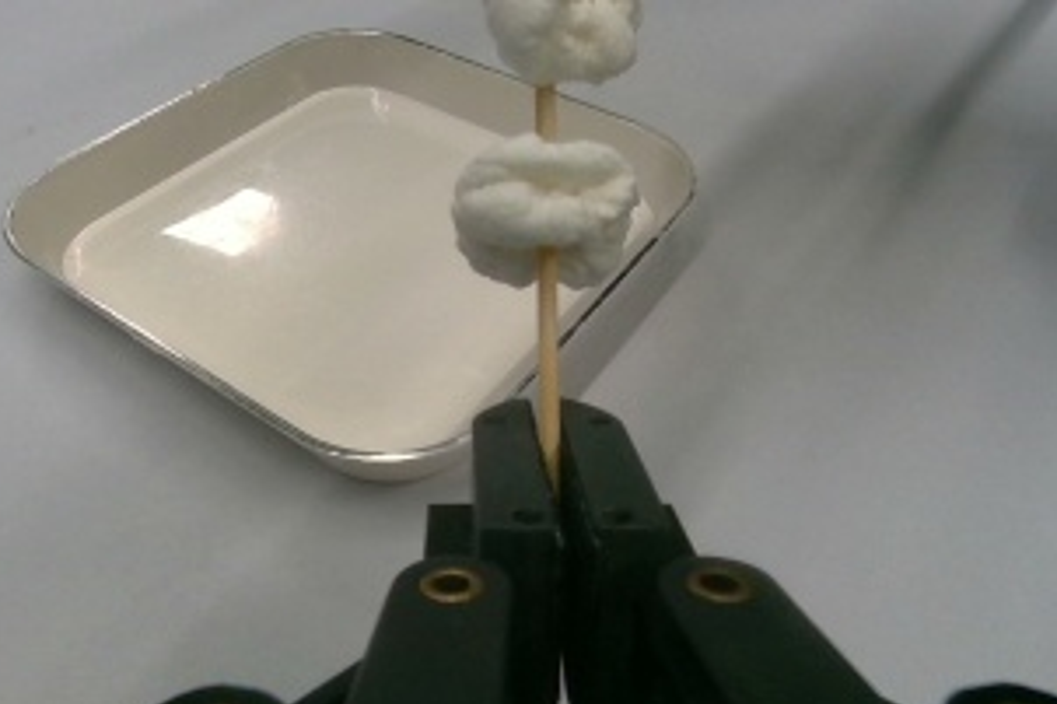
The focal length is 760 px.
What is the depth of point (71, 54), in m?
0.289
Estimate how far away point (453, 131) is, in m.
0.258
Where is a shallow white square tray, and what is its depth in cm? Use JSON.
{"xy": [243, 222], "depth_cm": 22.4}
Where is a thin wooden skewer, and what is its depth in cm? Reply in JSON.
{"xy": [547, 429], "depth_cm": 9.5}
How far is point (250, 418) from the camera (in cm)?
18.0
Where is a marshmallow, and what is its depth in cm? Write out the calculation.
Position in the image: (547, 194)
Endpoints: (453, 210), (628, 210)
Size in pixels = 628 − 453 = 175 px
Physical size ≈ 2.3 cm
Distance from the camera = focal length × physical size / size in pixels = 760 × 2.3 / 175 = 10.0 cm
